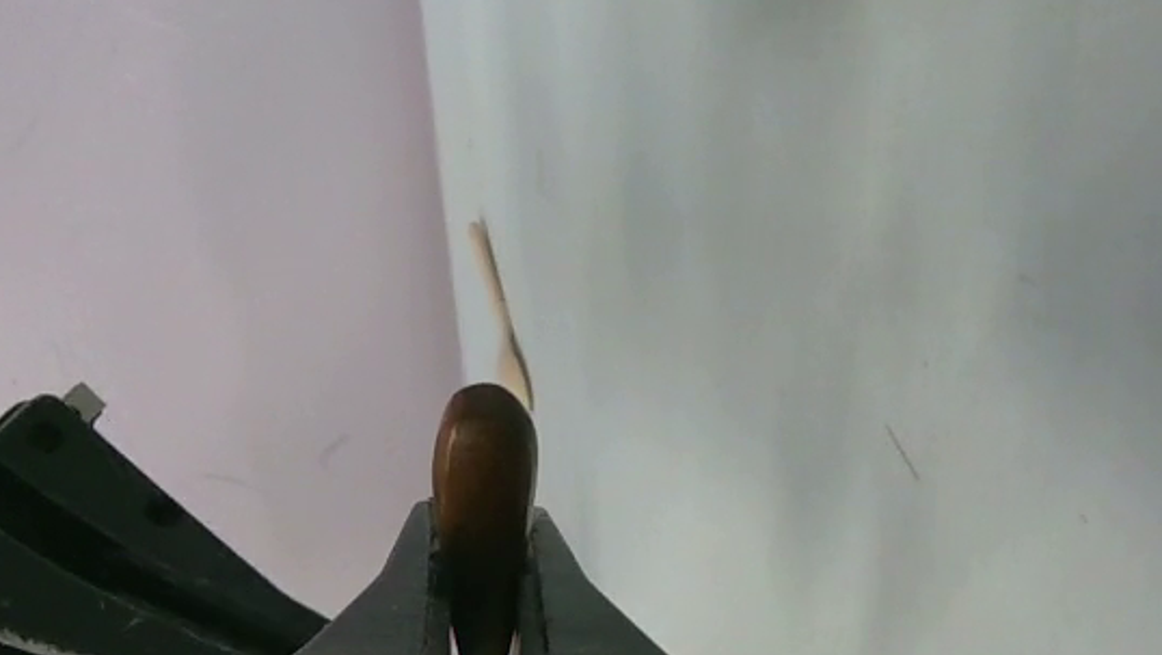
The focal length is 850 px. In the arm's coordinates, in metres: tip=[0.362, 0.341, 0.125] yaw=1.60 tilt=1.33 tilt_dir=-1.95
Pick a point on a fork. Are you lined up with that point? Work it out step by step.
Fork: at (484, 468)
Spot straight below the gripper: (989, 439)
Error right in the image ≈ 0.031 m, after correcting for the viewing angle (in raw pixels, the point is left of the landing spot)
Error up in the image ≈ 0.030 m, after correcting for the viewing angle (in raw pixels, the point is below the landing spot)
Image right, in the arm's axes = (cos(yaw), sin(yaw)) = (cos(1.60), sin(1.60)) = (-0.029, 1.000)
Image up, in the arm's axes = (-sin(yaw), cos(yaw)) = (-1.000, -0.029)
Move = error right × image right + error up × image up = 0.031 × (-0.029, 1.000) + 0.030 × (-1.000, -0.029) = (-0.031, 0.030) m
New position = tip + move = (0.362, 0.341) + (-0.031, 0.030) = (0.331, 0.371) m
Length of the move = √((-0.031)² + 0.030²) = 0.043 m
Lined up (within 0.02 m)? 0.043 ≥ 0.02, so no
